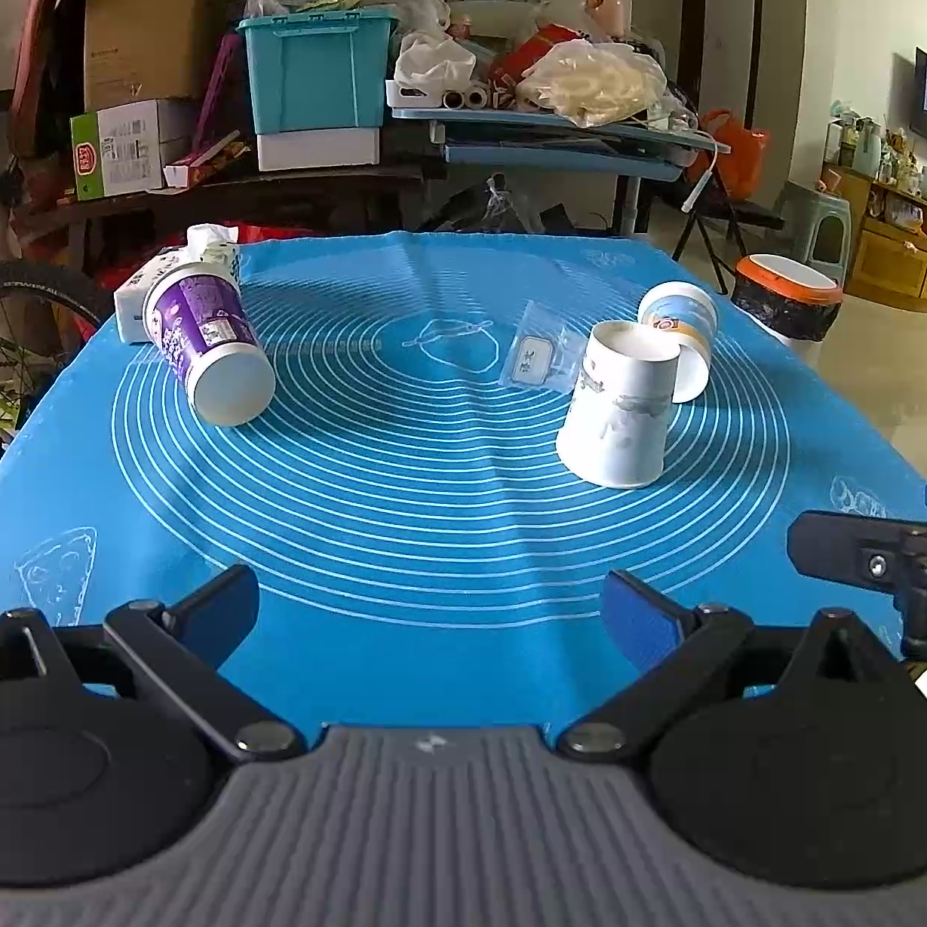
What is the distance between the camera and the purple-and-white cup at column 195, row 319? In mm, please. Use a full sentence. Along the camera's viewing axis, the purple-and-white cup at column 195, row 319 is 324 mm out.
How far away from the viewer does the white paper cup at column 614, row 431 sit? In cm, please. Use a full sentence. The estimated depth of the white paper cup at column 614, row 431 from the camera is 28.2 cm.
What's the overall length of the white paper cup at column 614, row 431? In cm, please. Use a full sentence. Judging from the image, the white paper cup at column 614, row 431 is about 9.1 cm long.
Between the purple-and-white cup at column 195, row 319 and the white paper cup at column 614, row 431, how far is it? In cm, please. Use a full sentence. The direct distance between the white paper cup at column 614, row 431 and the purple-and-white cup at column 195, row 319 works out to 25.5 cm.
